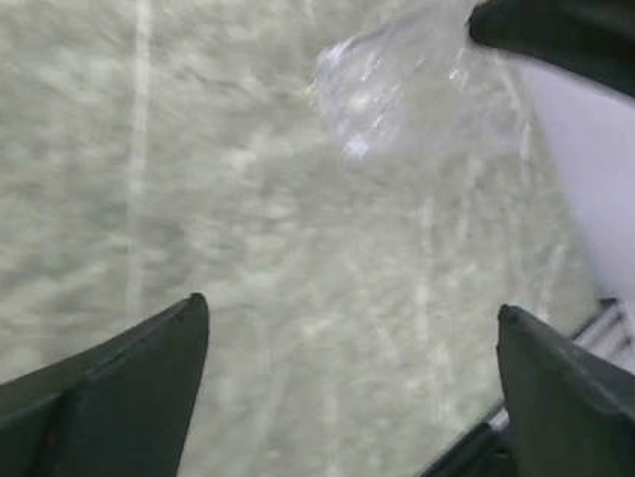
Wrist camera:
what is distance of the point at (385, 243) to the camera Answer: Its depth is about 43.4 centimetres.
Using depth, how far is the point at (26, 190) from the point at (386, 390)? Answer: Approximately 25.4 centimetres.
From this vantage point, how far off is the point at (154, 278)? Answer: Its depth is about 32.5 centimetres.
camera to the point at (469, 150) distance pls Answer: The point at (469, 150) sits about 52.0 centimetres away.
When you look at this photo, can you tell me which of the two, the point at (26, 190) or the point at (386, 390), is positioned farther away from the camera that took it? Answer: Probably the point at (386, 390).
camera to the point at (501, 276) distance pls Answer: It's about 51.5 centimetres away.
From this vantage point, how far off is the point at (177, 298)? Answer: Somewhere near 33.1 centimetres.
